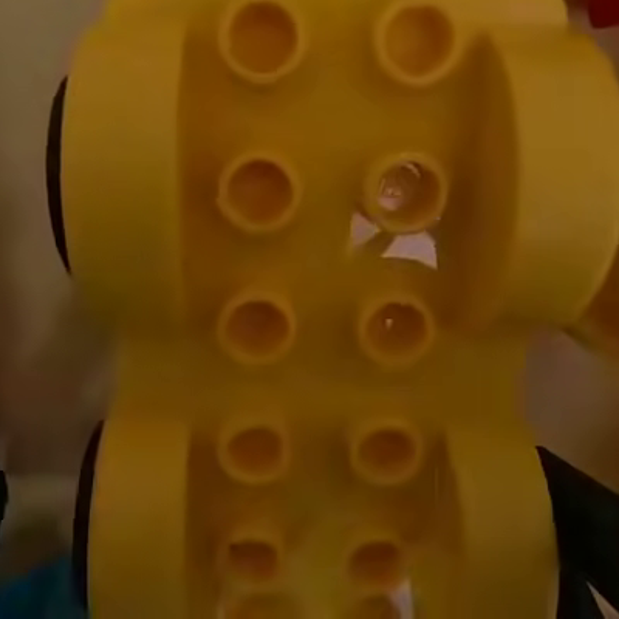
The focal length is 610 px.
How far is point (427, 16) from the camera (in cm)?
6.2
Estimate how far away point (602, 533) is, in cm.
6.7
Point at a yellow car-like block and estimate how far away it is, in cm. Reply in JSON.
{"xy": [327, 263], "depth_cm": 7.0}
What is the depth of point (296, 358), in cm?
7.4
